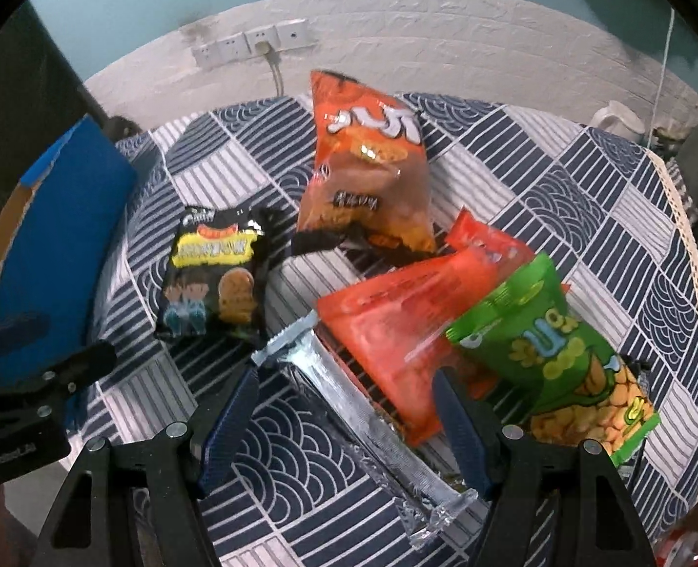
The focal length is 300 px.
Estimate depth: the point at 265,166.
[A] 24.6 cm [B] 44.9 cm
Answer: A
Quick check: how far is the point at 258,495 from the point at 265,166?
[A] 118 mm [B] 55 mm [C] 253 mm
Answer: C
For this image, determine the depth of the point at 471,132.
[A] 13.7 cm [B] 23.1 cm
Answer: B
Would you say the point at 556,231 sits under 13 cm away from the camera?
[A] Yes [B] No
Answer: B
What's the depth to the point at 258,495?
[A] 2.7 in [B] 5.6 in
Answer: B
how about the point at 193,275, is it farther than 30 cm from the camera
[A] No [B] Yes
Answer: A
